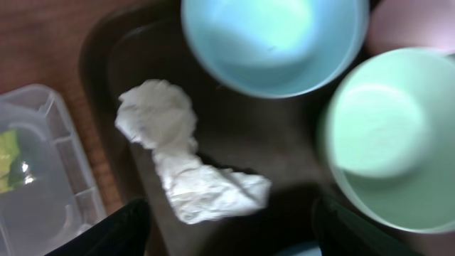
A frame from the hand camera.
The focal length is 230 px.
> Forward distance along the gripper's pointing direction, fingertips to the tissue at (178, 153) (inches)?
2.7 inches
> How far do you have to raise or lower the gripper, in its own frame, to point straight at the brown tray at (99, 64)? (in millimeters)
up 36 millimeters
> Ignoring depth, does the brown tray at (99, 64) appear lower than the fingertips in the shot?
no
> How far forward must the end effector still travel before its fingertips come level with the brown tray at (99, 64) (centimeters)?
12.4 centimeters
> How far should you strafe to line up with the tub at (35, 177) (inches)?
left 6.0 inches
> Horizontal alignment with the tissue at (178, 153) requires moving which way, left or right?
left
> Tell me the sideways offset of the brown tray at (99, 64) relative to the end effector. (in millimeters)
left 107 millimeters
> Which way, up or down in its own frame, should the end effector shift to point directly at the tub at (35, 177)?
down
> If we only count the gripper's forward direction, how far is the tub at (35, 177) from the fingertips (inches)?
2.9 inches
